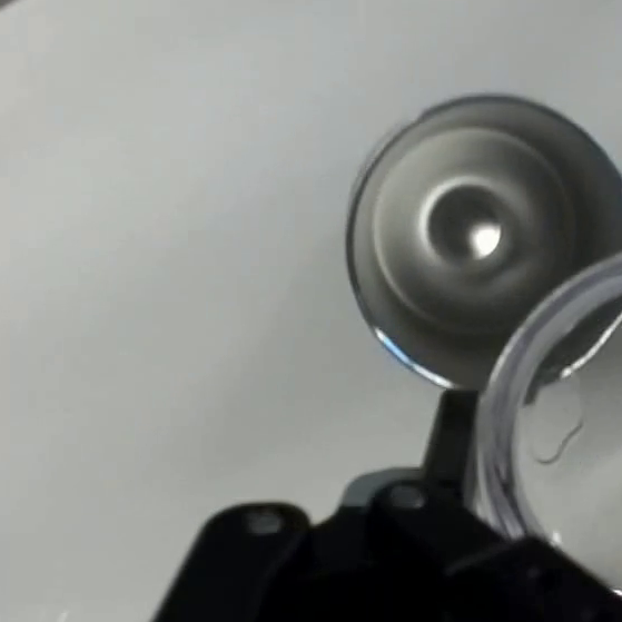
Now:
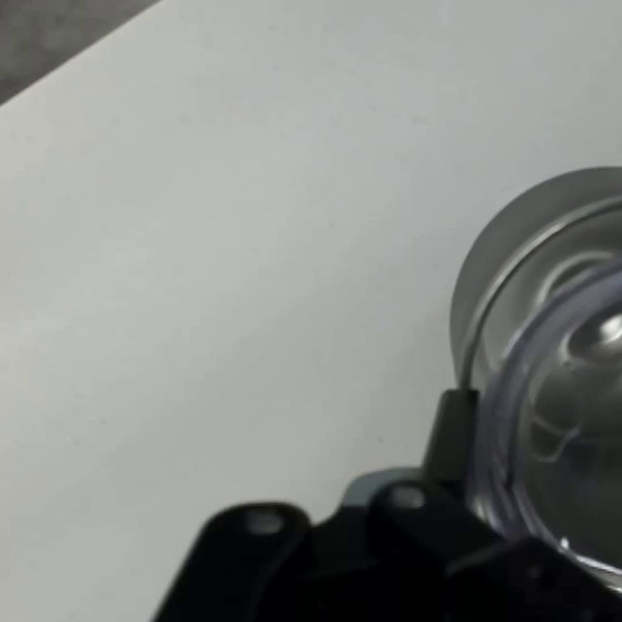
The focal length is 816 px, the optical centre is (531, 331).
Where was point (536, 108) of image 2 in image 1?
[427, 62]
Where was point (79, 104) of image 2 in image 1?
[27, 37]
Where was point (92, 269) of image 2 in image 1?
[34, 183]
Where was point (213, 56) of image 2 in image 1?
[149, 2]
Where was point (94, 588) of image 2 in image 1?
[23, 472]
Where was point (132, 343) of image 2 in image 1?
[68, 250]
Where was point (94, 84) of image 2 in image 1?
[41, 20]
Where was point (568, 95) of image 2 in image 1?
[453, 52]
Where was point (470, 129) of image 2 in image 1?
[370, 77]
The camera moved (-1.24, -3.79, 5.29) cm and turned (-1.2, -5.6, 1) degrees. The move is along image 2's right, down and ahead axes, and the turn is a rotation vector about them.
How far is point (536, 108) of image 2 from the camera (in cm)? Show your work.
Same point in image 1: (427, 62)
Lens distortion: small
Without the rotation = (427, 62) rotated by (1.2, 5.6, -1) degrees = (502, 46)
Parallax in y = 46 − 108 = -62 px
Pixels from centre = 46 − 331 = -285 px
Depth = (focal length × move down − pixels from centre × move ahead) ÷ parallax = (816 × (-3.79) − (-285) × 5.29) ÷ (-62) = (-3092.64 − (-1507.65)) ÷ (-62) = -1584.99 ÷ (-62) = 25.6 cm
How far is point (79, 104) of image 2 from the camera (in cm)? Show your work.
Same point in image 1: (27, 37)
Lens distortion: small
Without the rotation = (27, 37) rotated by (1.2, 5.6, -1) degrees = (123, 42)
Parallax in y = 42 − 104 = -62 px
Pixels from centre = 42 − 331 = -289 px
Depth = (focal length × move down − pixels from centre × move ahead) ÷ parallax = (816 × (-3.79) − (-289) × 5.29) ÷ (-62) = (-3092.64 − (-1528.81)) ÷ (-62) = -1563.83 ÷ (-62) = 25.2 cm
